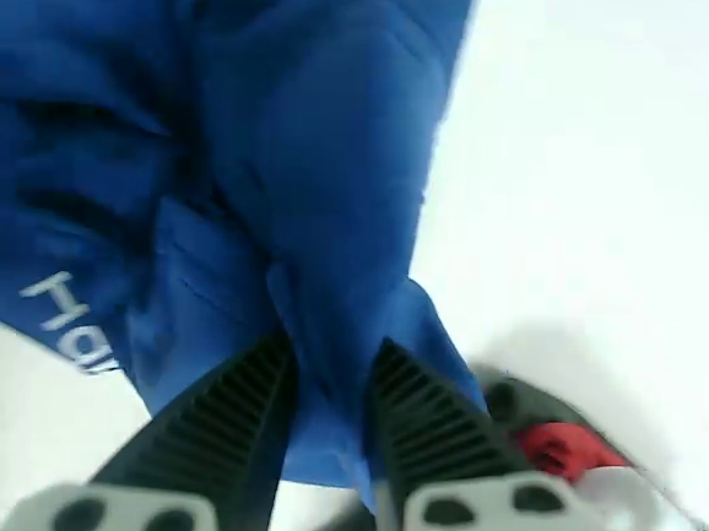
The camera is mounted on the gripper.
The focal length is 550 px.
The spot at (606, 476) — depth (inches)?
9 in

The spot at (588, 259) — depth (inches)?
10 in

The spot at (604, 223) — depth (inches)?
10 in

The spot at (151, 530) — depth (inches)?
3 in

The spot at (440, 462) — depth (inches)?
3 in

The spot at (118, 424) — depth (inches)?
9 in

